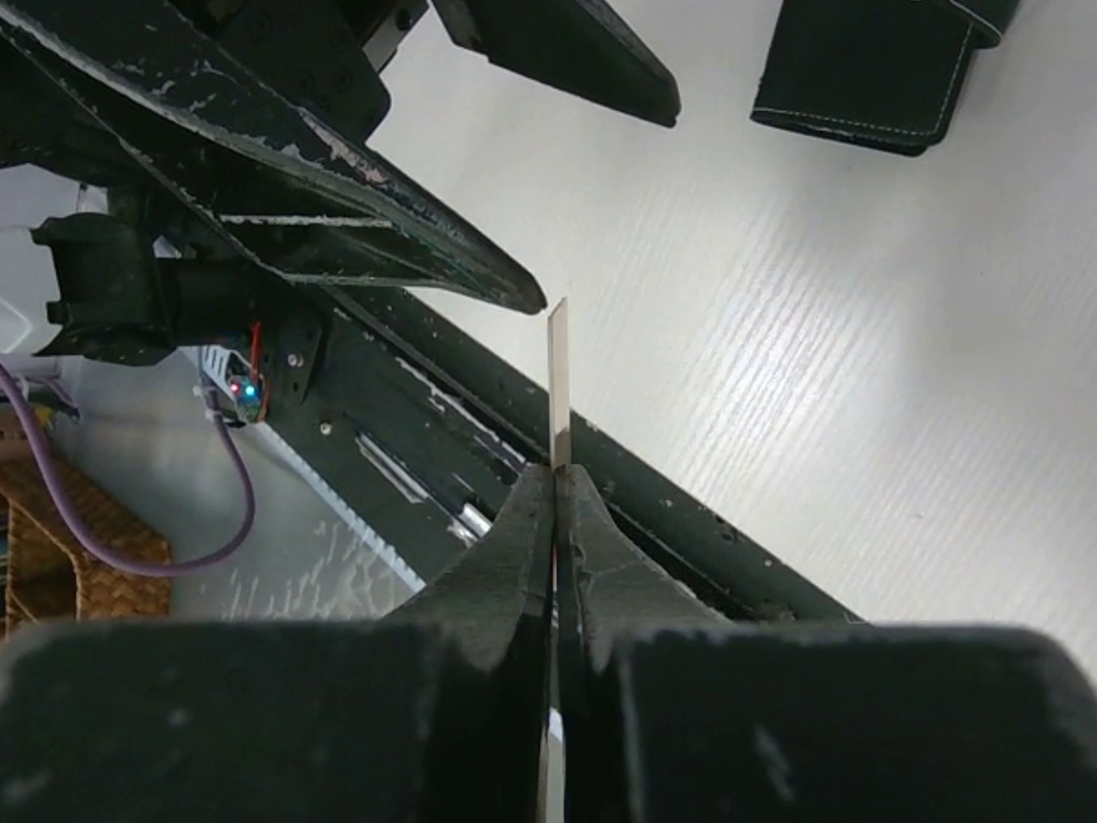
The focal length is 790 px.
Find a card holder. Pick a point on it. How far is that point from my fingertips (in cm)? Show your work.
Where the fingertips would meet: at (553, 479), depth ≈ 15.0 cm
Card holder: at (889, 15), depth ≈ 28.8 cm
Ahead = object depth − fingertip depth = 28.8 − 15.0 = 13.8 cm
Right of the fingertips ≈ 12.3 cm
Down from the fingertips ≈ -15.6 cm
Total distance = √(ahead² + right² + down²) = √(13.8² + 12.3² + (-15.6)²) = 24.2 cm
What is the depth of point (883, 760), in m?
0.030
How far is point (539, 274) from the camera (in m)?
0.421
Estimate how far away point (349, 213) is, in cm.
17.2
